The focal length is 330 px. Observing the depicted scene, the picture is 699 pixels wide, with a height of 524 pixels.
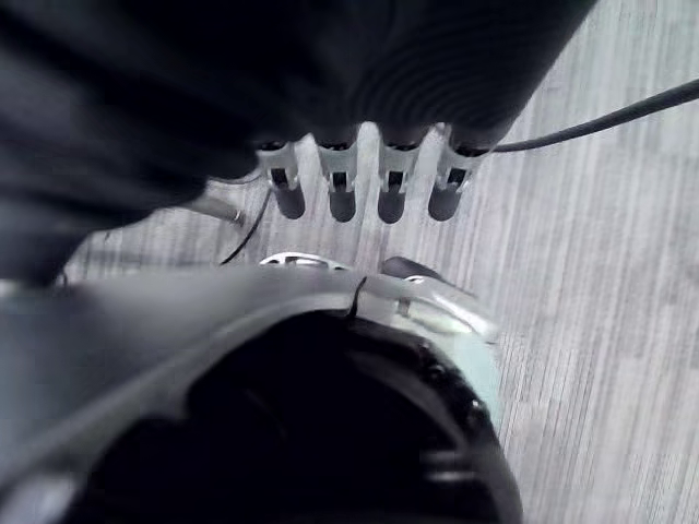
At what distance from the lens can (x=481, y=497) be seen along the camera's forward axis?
9.5 centimetres

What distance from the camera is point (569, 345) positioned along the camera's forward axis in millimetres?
590

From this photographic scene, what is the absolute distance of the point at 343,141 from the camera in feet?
0.358

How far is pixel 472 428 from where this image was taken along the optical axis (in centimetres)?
10.7

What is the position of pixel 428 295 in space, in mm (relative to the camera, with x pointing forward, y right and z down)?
(144, 38, 9)

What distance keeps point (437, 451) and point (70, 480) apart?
9.1 centimetres

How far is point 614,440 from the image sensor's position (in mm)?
575

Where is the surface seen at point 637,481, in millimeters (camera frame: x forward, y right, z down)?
(567, 520, 361)

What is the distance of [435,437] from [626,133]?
0.744m

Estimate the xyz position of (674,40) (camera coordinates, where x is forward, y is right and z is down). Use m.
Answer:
(0.567, 0.599, -0.422)

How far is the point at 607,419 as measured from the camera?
578 mm

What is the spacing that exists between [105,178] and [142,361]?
0.045 metres

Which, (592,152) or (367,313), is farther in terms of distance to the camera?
(592,152)

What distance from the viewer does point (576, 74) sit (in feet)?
1.955

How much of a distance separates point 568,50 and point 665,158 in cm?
25.9

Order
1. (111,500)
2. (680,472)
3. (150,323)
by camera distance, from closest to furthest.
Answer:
(111,500) → (150,323) → (680,472)

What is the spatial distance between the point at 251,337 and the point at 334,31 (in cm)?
7.9

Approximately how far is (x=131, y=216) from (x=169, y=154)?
28mm

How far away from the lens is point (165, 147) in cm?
6.2

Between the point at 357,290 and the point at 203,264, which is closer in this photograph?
the point at 357,290

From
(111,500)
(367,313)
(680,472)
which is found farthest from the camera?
(680,472)

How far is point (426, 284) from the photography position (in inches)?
6.04
